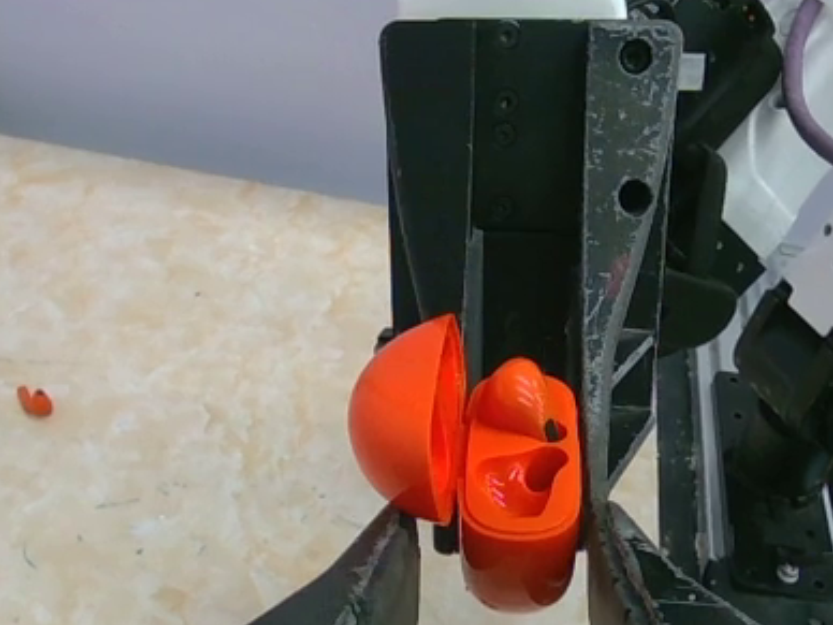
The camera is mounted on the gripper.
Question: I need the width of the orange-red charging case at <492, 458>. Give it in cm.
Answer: About 4 centimeters.

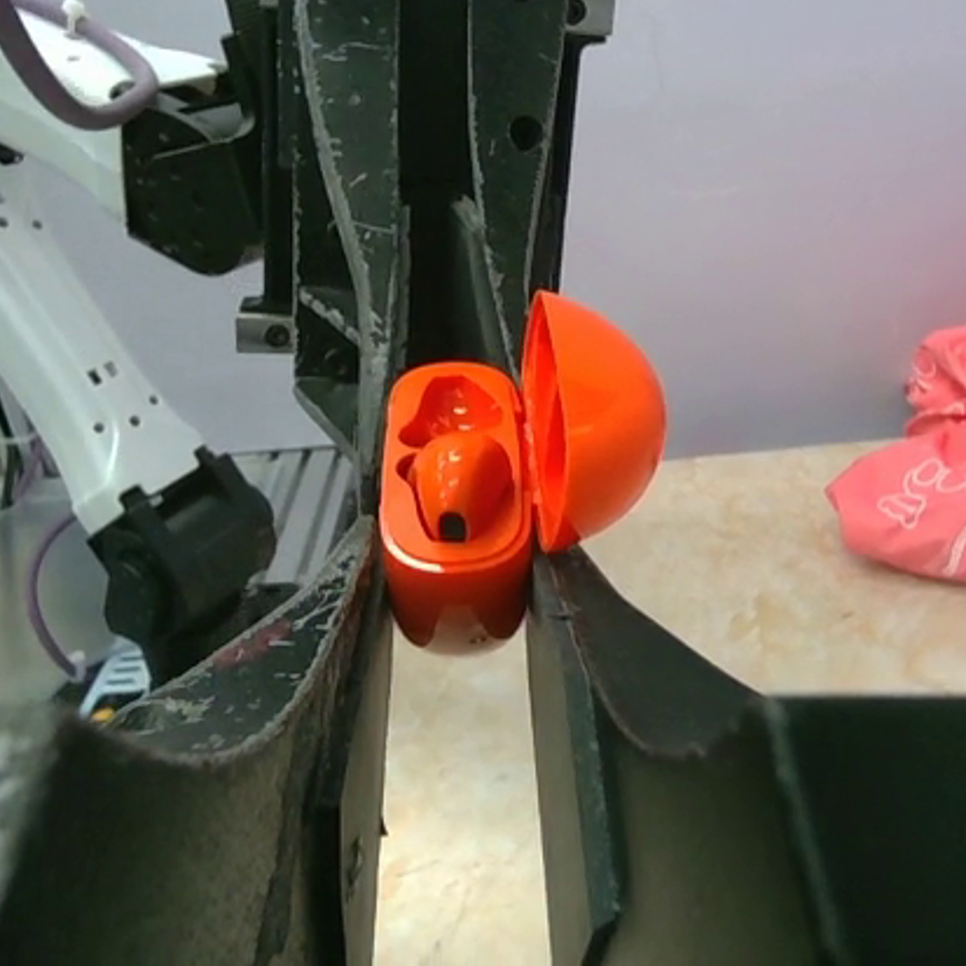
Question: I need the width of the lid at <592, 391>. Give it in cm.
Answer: About 2 centimeters.

